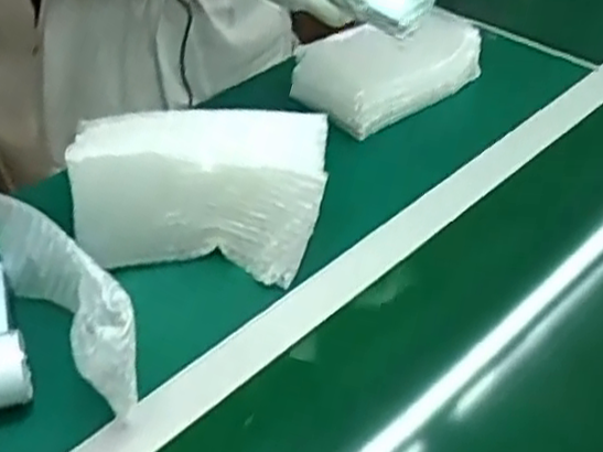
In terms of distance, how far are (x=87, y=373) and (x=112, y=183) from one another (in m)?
0.156

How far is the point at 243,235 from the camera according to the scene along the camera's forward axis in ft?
2.369

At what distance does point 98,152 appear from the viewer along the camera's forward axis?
0.630 meters

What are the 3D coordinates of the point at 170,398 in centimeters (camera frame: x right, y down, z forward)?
(-10.0, 13.1, 61.8)

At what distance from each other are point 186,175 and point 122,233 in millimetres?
91

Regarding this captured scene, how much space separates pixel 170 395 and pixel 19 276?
17.7 cm

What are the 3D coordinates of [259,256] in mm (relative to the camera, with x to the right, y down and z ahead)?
(-37, 27, 727)

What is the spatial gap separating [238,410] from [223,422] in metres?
0.016

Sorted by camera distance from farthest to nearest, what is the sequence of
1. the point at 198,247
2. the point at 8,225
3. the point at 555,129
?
the point at 555,129 → the point at 198,247 → the point at 8,225

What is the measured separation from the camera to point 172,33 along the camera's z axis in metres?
0.888

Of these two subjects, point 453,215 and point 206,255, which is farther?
point 453,215

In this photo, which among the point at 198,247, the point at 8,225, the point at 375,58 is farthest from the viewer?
the point at 375,58

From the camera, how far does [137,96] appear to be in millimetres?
935

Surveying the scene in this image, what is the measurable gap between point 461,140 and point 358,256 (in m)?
0.363

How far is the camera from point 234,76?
0.990m

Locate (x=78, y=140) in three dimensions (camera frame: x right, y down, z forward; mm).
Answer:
(-185, -71, 675)

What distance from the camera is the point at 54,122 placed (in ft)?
3.310

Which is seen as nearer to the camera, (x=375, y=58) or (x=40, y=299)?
(x=40, y=299)

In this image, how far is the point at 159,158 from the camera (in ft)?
2.087

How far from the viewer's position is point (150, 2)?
0.860 meters

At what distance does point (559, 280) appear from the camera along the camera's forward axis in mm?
1311

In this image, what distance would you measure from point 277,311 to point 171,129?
0.580 feet

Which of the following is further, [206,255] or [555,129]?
[555,129]
